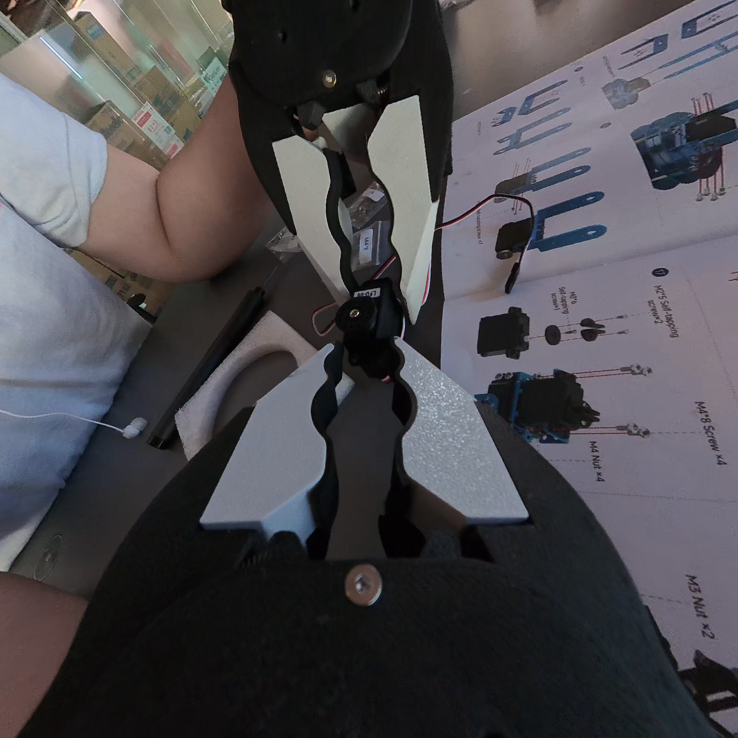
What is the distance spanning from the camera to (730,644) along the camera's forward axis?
3.27 inches

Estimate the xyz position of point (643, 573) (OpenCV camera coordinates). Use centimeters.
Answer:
(8.6, 6.4, 9.7)

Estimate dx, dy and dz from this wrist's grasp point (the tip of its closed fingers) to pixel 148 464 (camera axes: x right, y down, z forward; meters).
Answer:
(-0.180, 0.092, 0.102)

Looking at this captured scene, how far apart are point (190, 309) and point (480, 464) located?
1.258 ft

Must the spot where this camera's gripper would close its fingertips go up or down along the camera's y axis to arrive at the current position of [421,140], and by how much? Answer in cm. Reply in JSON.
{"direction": "up", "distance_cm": 8.4}

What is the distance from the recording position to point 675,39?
7.57 inches

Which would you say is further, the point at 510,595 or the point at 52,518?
the point at 52,518

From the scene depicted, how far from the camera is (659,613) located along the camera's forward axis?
0.300 feet

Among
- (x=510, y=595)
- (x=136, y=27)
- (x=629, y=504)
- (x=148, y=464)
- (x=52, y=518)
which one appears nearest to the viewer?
(x=510, y=595)

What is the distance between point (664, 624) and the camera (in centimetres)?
9.0

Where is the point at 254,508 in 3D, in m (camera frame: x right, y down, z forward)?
(-0.024, 0.030, 0.066)

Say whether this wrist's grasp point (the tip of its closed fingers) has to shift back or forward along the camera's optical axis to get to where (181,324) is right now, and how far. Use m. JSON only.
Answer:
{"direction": "forward", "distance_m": 0.203}

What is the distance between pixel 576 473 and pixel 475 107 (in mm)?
312

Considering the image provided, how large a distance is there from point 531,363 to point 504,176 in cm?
13.5

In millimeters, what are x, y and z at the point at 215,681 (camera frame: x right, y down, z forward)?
(-20, 41, 41)

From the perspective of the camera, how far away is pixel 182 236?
0.992ft

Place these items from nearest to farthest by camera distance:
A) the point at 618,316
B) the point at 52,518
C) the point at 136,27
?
the point at 618,316
the point at 52,518
the point at 136,27

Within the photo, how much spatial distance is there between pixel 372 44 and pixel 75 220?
0.986 ft

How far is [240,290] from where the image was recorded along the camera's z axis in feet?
1.064

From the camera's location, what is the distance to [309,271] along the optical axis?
0.276 metres

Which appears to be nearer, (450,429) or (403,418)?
(450,429)

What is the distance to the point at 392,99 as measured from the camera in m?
0.128

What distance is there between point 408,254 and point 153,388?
297 mm

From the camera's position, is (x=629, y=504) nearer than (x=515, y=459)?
No

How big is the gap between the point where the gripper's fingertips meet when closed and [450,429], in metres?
0.078

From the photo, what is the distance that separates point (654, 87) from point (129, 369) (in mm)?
514

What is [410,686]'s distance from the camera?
0.040m
